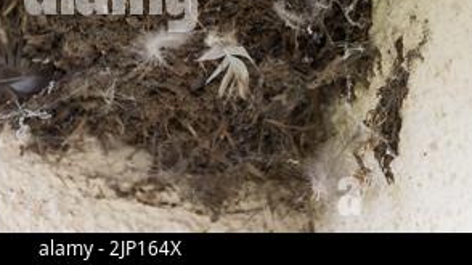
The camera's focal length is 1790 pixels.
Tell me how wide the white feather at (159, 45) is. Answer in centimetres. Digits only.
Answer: 1.5
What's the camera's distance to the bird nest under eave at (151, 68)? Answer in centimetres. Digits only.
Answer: 78.2
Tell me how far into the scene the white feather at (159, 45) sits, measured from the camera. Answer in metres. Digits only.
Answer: 0.778
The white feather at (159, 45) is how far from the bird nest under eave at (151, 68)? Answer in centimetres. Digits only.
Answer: 1.1
